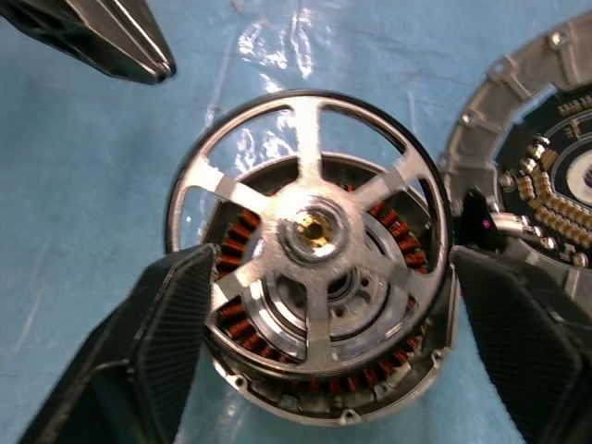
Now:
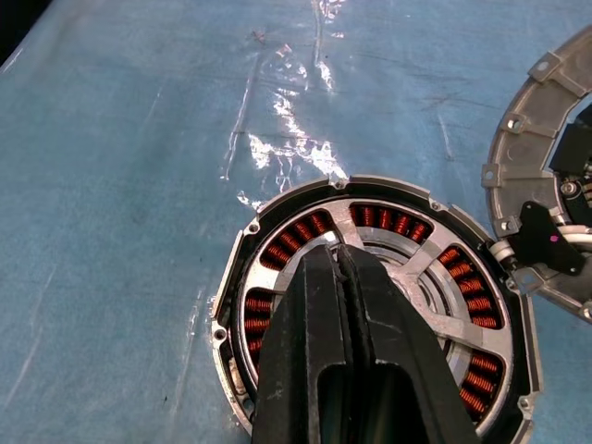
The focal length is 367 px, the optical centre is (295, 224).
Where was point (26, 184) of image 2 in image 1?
[18, 160]
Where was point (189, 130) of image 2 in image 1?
[168, 107]
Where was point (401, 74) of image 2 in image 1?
[376, 48]
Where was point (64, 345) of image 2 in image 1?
[60, 305]
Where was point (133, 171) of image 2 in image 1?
[116, 147]
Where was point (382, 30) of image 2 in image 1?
[361, 0]
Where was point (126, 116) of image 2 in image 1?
[108, 92]
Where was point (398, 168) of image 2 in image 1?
[363, 145]
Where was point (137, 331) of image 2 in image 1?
[123, 293]
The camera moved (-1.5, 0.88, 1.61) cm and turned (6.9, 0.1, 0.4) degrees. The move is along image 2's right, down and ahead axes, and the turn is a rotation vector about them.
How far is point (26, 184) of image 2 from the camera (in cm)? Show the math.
Same point in image 1: (18, 160)
Lens distortion: too large to triangulate
Depth ≈ 16.2 cm
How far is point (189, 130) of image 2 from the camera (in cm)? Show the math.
Same point in image 1: (168, 107)
Lens distortion: small
Corrected for the turn = (168, 107) rotated by (-6.9, -0.1, -0.4) degrees = (170, 155)
Shift in y = 155 − 130 = 25 px
Pixels from centre = 155 − 224 = -69 px
Depth = (focal length × move down − pixels from centre × move ahead) / shift = (367 × 0.88 − (-69) × 1.61) / 25 = (322.96 − (-111.09)) / 25 = 434.05 / 25 = 17.4 cm
